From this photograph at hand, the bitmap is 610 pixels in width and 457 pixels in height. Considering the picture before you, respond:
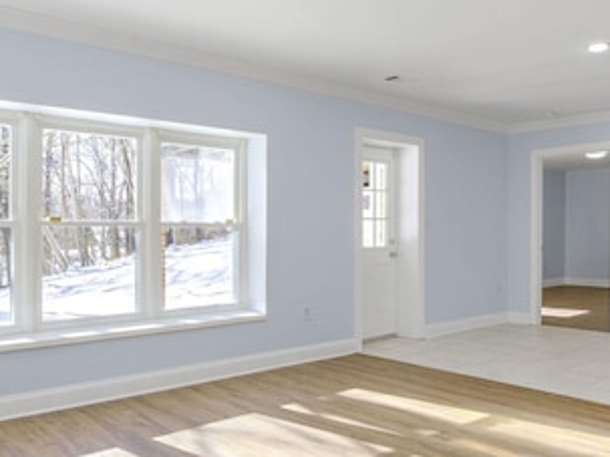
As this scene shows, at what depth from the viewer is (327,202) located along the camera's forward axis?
5521 millimetres

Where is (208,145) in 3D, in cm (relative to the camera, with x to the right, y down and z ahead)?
(-77, -67, 508)

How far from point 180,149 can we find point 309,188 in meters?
1.14

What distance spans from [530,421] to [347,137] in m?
3.11

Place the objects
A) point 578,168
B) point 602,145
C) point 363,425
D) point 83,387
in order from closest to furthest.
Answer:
point 363,425 → point 83,387 → point 602,145 → point 578,168

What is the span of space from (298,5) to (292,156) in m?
1.84

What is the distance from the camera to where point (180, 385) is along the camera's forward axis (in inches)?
182

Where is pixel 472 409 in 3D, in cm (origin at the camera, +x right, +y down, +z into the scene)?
(111, 120, 384)

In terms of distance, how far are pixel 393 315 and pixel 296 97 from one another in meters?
2.61

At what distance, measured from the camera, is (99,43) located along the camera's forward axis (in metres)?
4.26

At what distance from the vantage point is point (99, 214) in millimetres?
4594

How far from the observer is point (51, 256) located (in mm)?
4377

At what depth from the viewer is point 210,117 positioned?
481cm

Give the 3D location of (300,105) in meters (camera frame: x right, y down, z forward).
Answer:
(-0.01, -1.07, 5.35)

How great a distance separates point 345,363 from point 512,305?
3041 millimetres

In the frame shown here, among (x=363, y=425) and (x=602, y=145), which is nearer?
(x=363, y=425)

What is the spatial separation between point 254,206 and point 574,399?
294 cm

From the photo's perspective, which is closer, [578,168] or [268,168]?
[268,168]

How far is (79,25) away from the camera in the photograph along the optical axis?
4.13 metres

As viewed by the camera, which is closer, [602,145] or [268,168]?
[268,168]

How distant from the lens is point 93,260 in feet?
14.9

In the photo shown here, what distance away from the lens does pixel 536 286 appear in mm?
7118

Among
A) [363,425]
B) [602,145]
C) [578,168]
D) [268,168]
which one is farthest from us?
[578,168]
